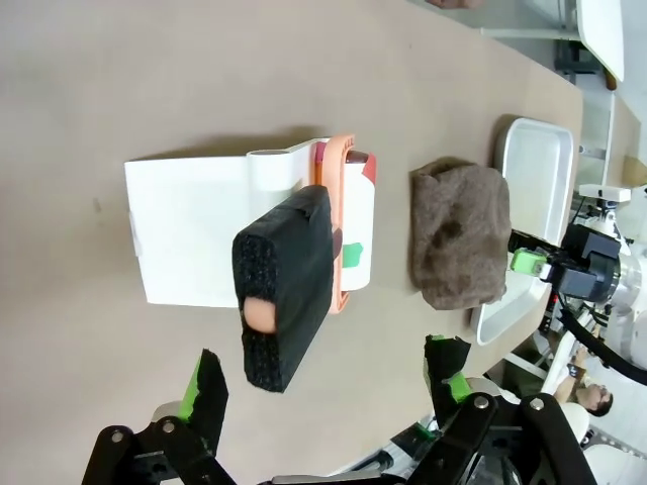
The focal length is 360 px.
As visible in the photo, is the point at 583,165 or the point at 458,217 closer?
the point at 458,217

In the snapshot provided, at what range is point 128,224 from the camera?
22.1 centimetres

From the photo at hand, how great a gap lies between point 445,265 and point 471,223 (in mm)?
54

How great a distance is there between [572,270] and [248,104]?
35.7 centimetres

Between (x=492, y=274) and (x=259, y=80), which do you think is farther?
(x=492, y=274)

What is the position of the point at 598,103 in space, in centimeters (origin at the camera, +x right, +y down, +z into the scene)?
(254.5, -149.3, 257.0)

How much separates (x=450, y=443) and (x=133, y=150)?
0.23m

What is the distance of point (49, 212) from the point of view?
0.602ft

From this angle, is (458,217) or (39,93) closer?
(39,93)

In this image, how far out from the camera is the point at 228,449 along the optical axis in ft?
1.12

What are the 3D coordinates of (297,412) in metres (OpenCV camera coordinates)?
(-0.037, 0.171, 0.385)

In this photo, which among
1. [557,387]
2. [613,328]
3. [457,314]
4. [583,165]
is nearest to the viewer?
[613,328]

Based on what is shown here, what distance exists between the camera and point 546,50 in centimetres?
229.5

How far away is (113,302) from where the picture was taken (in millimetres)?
230

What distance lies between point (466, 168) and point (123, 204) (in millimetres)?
326

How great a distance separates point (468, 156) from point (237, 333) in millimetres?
338

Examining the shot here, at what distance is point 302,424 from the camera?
39.7 centimetres

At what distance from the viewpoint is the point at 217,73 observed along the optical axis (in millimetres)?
222

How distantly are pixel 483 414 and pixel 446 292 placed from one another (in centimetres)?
31.6

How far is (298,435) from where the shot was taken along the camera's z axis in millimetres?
401

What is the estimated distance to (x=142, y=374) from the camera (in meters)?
0.26

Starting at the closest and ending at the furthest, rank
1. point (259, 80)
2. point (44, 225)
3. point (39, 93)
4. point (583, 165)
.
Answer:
point (39, 93), point (44, 225), point (259, 80), point (583, 165)

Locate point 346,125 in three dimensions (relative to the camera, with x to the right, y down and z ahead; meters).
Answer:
(0.013, -0.117, 0.300)
